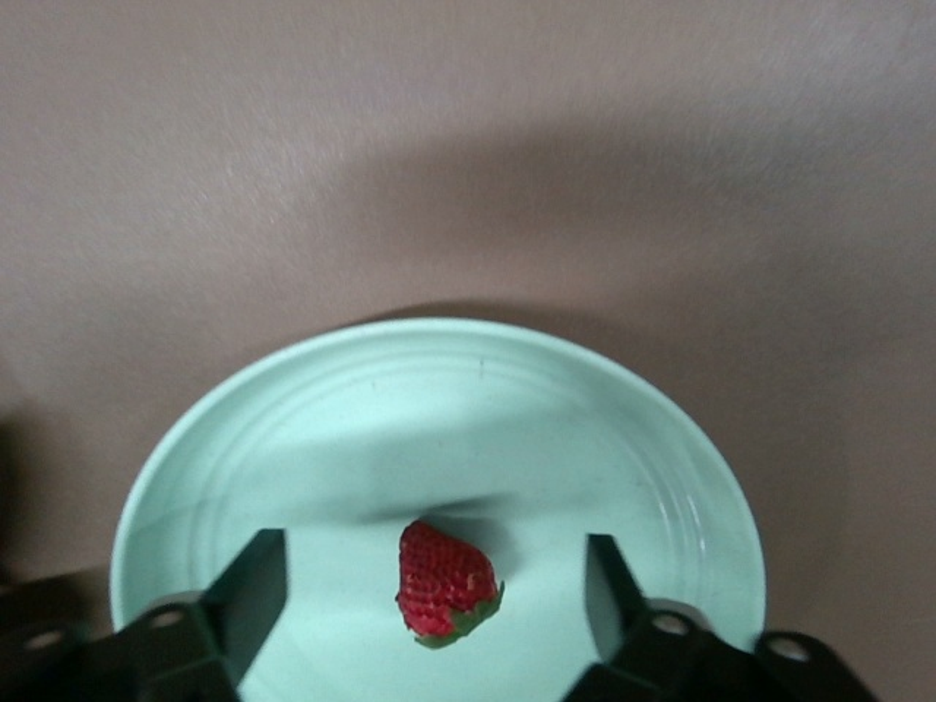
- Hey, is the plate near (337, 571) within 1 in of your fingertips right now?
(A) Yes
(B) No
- B
